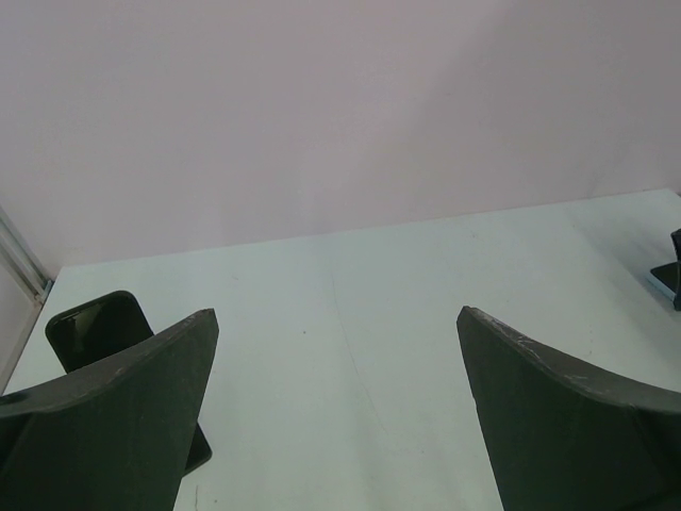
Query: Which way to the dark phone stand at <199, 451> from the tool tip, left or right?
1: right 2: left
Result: 2
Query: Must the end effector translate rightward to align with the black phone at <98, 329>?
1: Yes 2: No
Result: 2
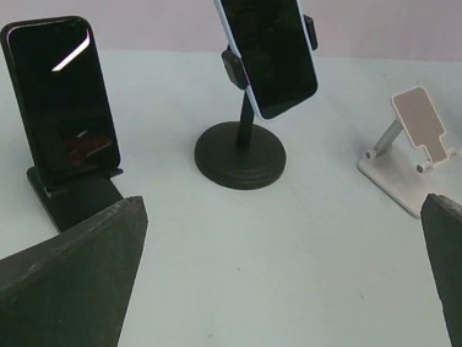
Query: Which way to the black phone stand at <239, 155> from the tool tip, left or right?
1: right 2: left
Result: 2
